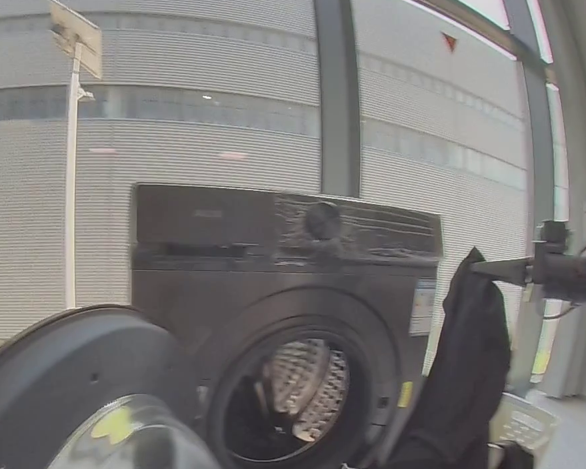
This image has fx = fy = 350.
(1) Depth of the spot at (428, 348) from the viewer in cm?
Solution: 70.6
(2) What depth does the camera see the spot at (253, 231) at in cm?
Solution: 51.7
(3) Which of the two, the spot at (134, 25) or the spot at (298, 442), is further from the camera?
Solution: spot at (134, 25)
